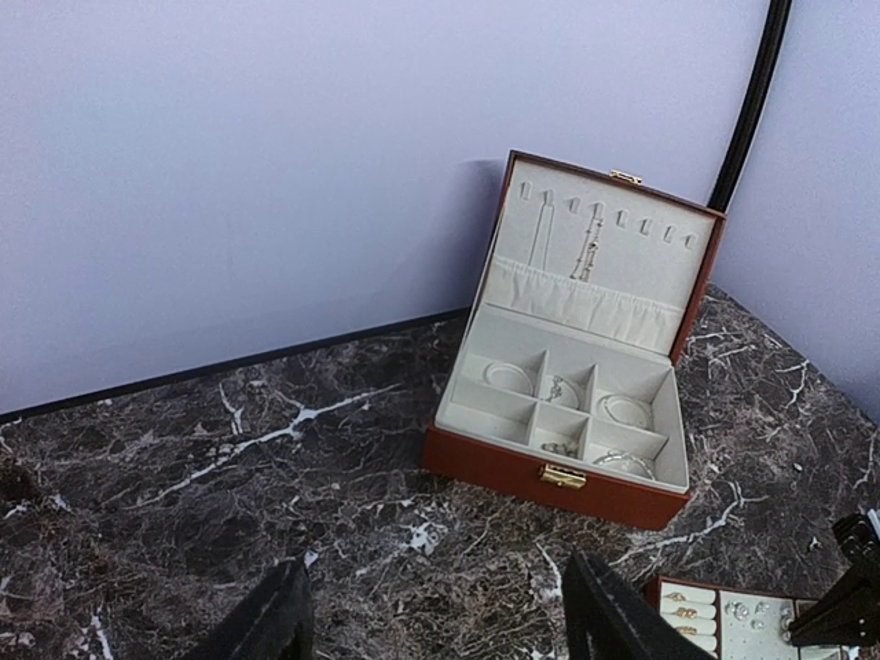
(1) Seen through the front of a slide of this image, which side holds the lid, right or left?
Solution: right
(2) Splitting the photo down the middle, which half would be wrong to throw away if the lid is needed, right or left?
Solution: right
